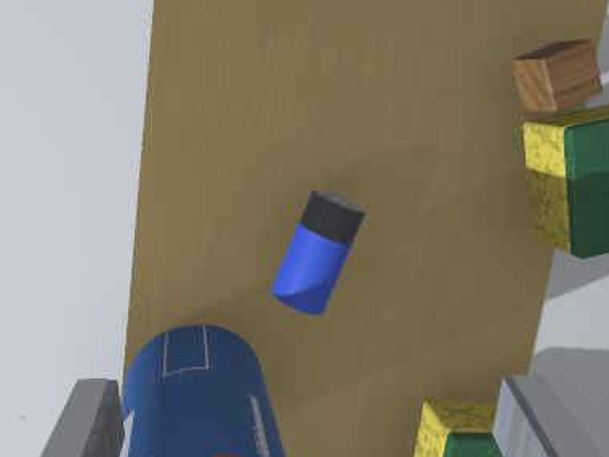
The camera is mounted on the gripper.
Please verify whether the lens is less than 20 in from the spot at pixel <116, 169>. yes
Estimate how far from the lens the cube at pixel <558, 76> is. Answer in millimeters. around 247 mm
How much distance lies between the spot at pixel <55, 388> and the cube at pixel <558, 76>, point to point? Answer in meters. around 0.27 m
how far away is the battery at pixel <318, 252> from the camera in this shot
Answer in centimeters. around 24 cm
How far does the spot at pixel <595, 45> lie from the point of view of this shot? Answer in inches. around 11 in
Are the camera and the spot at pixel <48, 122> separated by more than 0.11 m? yes
